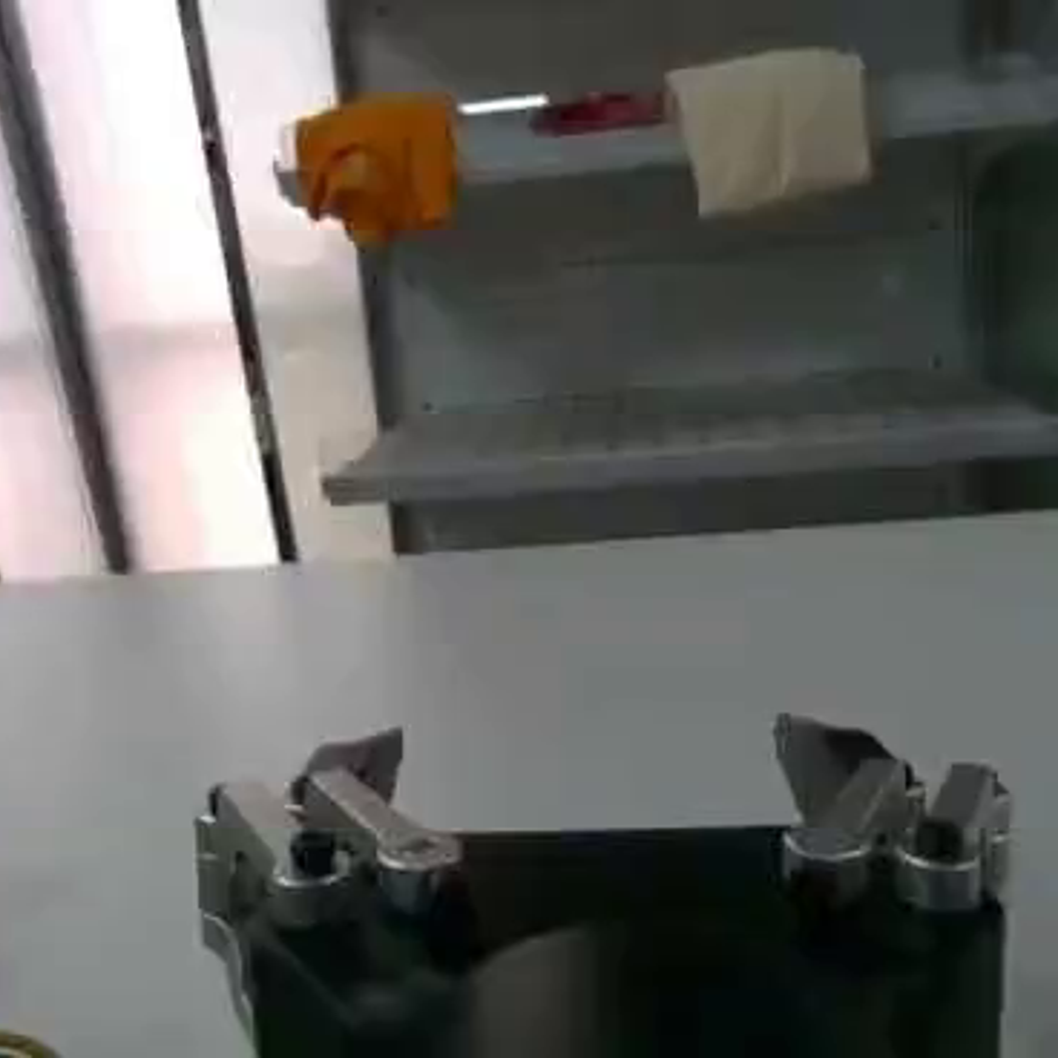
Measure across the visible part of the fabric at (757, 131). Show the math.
Physical size: about 19.5 cm
Edge pixels: (687, 146), (867, 110)
Apparent size = sqrt((867 - 687)^2 + (146 - 110)^2) = 184 px
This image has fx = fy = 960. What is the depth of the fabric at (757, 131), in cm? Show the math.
Depth = focal length * physical size / apparent size = 960 * 19.5 / 184 = 101.7 cm
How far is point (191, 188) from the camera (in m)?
1.709
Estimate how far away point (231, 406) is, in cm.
182.3
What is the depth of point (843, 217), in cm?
137.7
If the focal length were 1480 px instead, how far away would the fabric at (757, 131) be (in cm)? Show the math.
Depth = focal length * physical size / apparent size = 1480 * 19.5 / 184 = 156.8 cm
